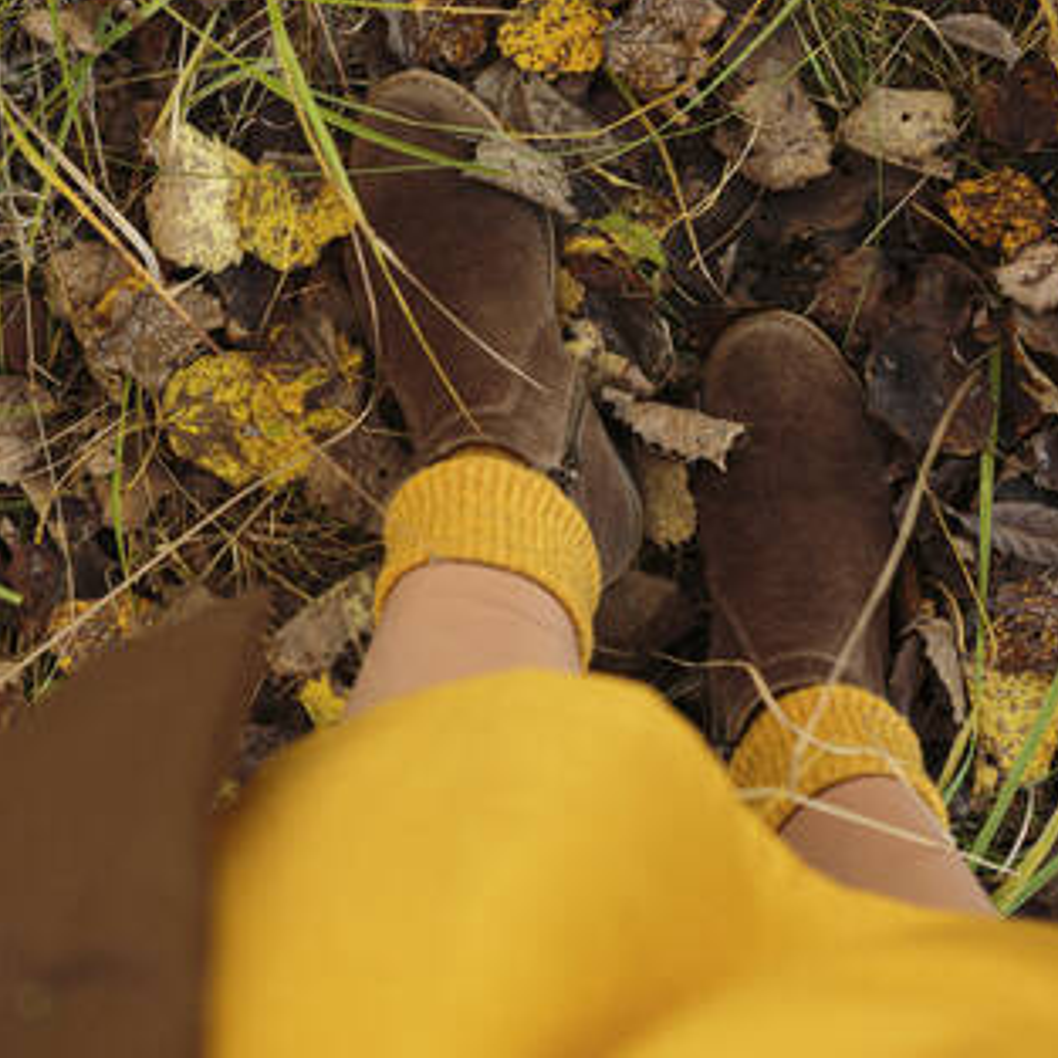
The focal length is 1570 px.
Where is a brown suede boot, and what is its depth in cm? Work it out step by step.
Location: (478, 309)
Edges: (376, 86), (606, 579)
Size in pixels = sqrt((606 - 376)^2 + (579 - 86)^2) = 544 px
Actual size: about 25.8 cm
Depth = focal length * actual size / size in pixels = 1570 * 25.8 / 544 = 74.5 cm
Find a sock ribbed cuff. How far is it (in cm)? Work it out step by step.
Location: (495, 532)
Edges: (393, 498), (599, 566)
Size in pixels = sqrt((599 - 393)^2 + (566 - 498)^2) = 217 px
Actual size: about 9.5 cm
Depth = focal length * actual size / size in pixels = 1570 * 9.5 / 217 = 68.7 cm
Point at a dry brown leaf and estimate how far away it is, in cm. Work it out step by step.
Location: (126, 319)
Edges: (45, 268), (194, 356)
Size in pixels = sqrt((194 - 45)^2 + (356 - 268)^2) = 173 px
Actual size: about 8.3 cm
Depth = focal length * actual size / size in pixels = 1570 * 8.3 / 173 = 75.3 cm
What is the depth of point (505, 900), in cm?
45.3
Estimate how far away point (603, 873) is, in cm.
46.3
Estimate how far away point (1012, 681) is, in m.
0.740
